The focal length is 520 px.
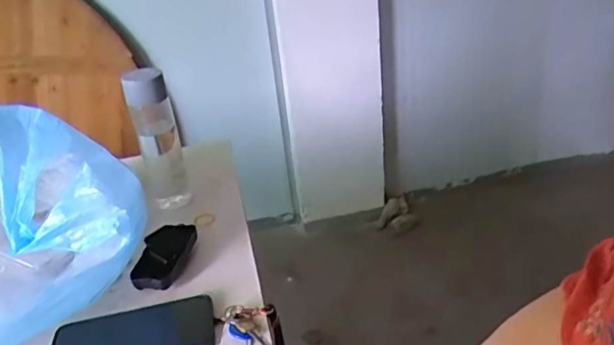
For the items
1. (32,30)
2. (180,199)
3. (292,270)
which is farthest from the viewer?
(292,270)

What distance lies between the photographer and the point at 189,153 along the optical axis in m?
0.79

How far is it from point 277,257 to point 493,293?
75.8 cm

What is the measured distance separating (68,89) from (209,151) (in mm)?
844

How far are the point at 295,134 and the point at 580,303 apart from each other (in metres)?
1.58

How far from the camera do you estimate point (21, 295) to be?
1.933ft

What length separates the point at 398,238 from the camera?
175.1 cm

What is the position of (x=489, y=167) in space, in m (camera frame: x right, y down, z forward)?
(0.661, -0.019, 1.884)

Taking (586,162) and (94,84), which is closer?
(94,84)

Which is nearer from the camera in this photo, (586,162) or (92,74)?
(92,74)

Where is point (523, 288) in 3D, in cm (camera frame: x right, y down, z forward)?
(72.8, 38.9, 174.9)

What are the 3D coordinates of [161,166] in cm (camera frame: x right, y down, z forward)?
(-20.2, -0.8, 72.0)

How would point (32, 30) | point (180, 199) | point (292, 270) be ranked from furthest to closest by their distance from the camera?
point (292, 270) > point (32, 30) > point (180, 199)

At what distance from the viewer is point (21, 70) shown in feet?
4.47

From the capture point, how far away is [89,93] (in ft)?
4.89

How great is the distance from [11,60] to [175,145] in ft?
3.12

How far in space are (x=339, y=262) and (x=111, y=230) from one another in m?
1.27

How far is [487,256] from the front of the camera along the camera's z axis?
67.03 inches

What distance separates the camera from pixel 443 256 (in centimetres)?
176.3

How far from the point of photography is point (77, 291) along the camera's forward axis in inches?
21.84

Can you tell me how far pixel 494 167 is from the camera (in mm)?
1875

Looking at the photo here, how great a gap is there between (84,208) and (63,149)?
75 millimetres
